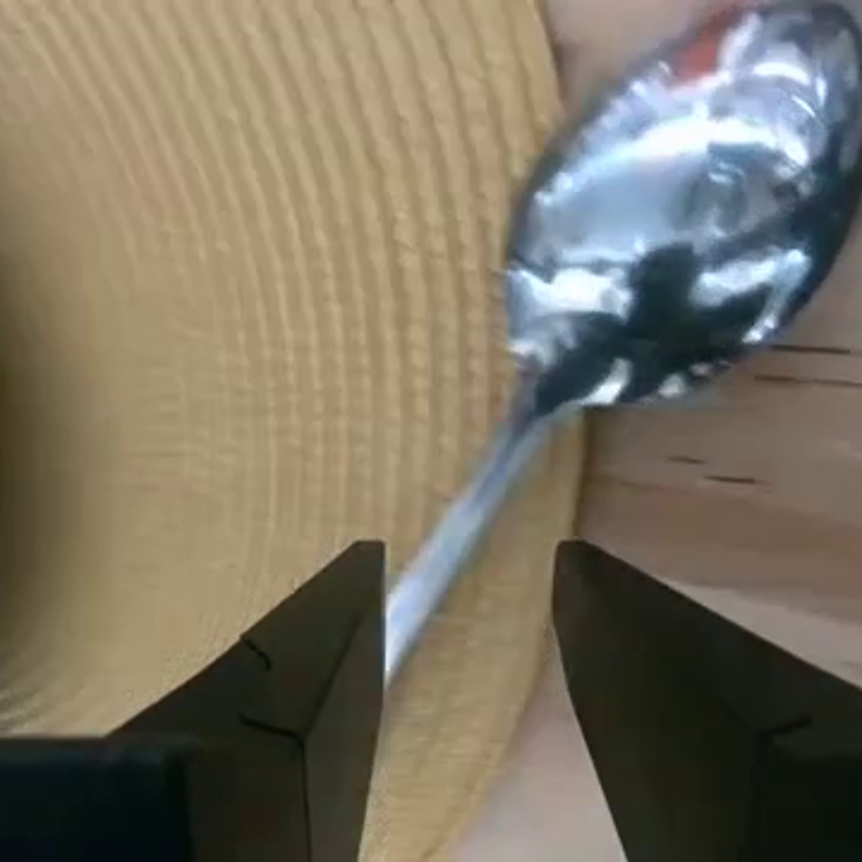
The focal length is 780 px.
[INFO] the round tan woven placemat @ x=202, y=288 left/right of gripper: left
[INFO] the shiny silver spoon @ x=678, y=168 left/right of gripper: right
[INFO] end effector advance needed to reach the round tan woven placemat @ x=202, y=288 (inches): 1.9
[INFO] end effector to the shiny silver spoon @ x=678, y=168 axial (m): 0.006
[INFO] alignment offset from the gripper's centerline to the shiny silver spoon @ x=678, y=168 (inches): right by 1.0; up by 2.1
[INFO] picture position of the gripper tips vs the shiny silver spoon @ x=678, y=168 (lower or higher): lower
